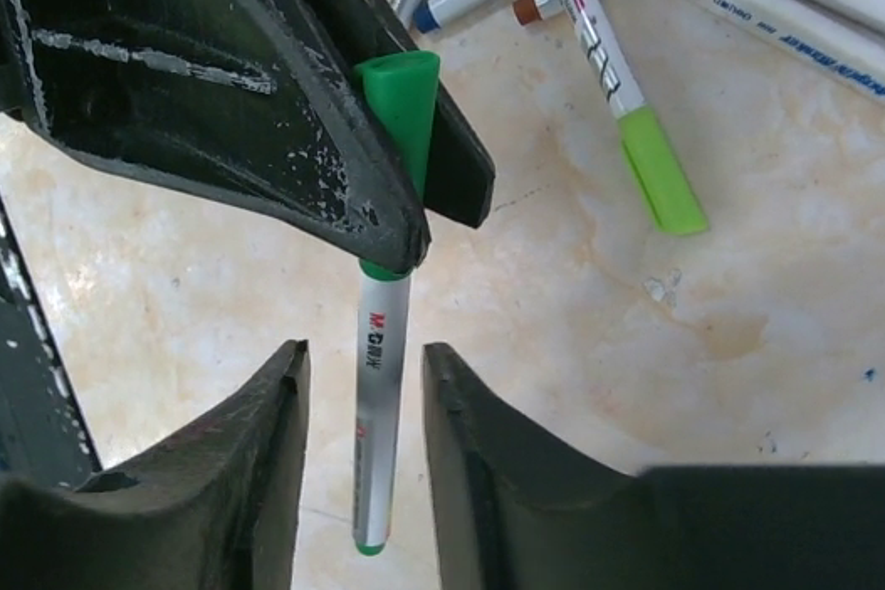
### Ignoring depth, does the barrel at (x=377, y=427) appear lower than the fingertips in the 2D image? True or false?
true

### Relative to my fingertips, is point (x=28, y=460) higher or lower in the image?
lower

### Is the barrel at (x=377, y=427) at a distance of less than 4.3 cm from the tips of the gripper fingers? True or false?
true

